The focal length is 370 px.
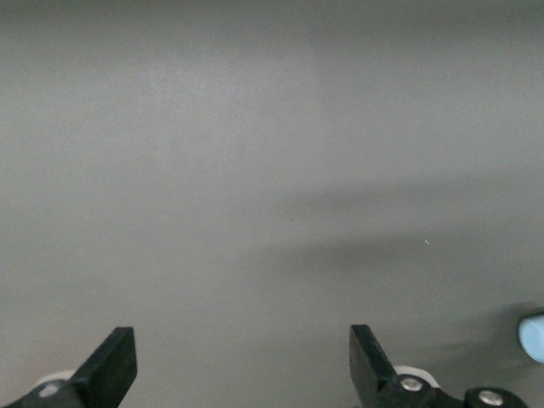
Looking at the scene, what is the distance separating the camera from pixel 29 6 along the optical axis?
1.485 ft

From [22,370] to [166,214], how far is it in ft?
1.127

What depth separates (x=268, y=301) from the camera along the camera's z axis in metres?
0.529

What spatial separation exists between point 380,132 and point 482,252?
226 mm

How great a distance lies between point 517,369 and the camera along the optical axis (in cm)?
55.4

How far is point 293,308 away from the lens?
0.531m

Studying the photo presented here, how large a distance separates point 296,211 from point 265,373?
25.6 cm

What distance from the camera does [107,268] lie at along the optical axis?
0.518 metres

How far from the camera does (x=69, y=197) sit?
49.9 centimetres

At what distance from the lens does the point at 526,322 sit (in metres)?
0.526

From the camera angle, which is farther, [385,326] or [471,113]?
[385,326]

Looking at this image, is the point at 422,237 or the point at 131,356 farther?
the point at 422,237

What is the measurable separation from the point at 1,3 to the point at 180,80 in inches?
9.32

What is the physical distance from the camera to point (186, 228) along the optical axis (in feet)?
1.667

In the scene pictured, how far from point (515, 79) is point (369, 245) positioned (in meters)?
0.283

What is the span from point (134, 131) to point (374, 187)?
0.328 m

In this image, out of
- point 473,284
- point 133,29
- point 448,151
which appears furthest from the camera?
point 473,284

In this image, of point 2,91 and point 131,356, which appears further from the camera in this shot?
point 2,91

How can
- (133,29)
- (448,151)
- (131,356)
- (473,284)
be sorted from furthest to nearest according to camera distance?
(473,284) > (448,151) > (133,29) > (131,356)

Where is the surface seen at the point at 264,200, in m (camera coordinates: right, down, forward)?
(-0.010, -0.005, 0.501)

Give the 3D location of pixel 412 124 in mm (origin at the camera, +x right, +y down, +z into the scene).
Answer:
(183, -104, 483)

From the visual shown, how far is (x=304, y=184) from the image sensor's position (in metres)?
0.497

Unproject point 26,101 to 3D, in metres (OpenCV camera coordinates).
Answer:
(-0.322, -0.134, 0.473)
